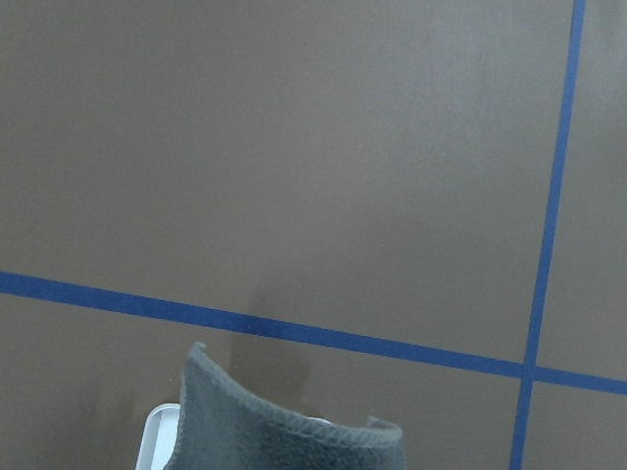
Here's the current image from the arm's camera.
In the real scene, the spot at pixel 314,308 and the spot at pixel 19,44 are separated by 202 millimetres, point to point.
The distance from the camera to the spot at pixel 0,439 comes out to 244 millimetres.
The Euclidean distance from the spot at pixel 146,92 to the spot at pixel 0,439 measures 183 millimetres.
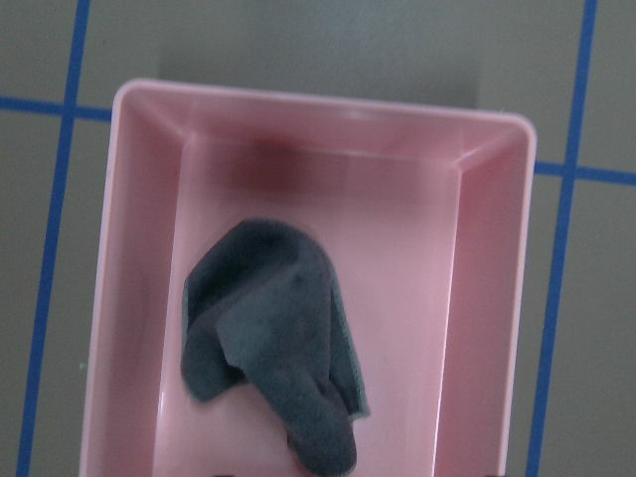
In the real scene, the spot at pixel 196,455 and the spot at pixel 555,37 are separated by 446 millimetres, point to point.
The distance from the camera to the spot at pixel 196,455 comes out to 367 millimetres.
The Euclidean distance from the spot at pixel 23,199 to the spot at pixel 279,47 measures 241 millimetres.
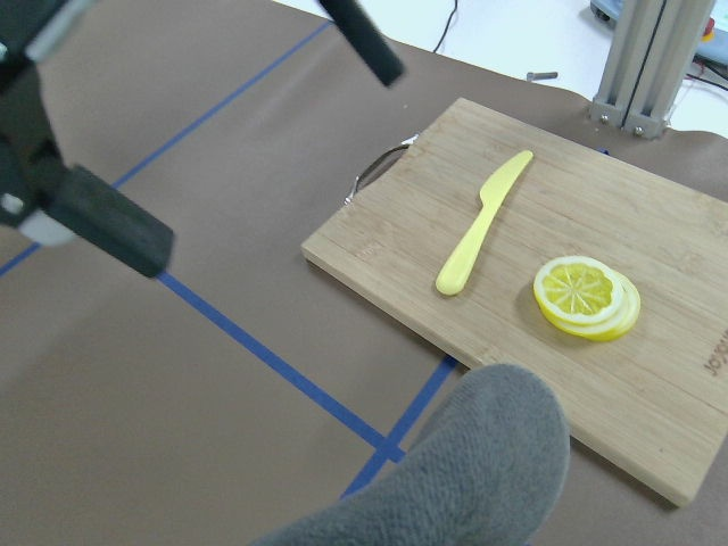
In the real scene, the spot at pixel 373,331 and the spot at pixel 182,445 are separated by 154 millimetres, point to point.
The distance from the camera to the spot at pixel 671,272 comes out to 371 millimetres.
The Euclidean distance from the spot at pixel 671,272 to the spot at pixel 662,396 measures 93 millimetres.
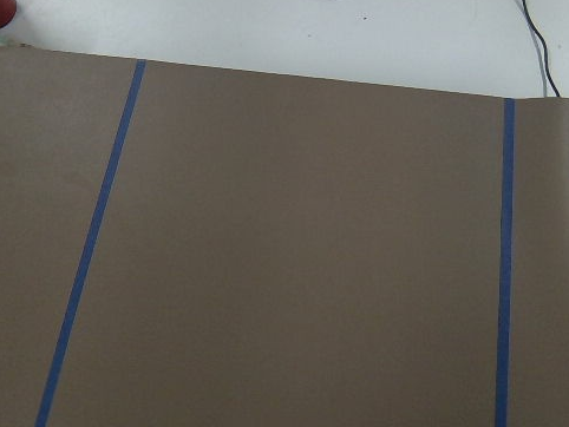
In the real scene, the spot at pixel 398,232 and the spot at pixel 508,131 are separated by 158 millimetres, point to point.
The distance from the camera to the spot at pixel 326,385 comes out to 493 millimetres.
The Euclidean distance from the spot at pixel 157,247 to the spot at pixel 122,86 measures 191 millimetres.
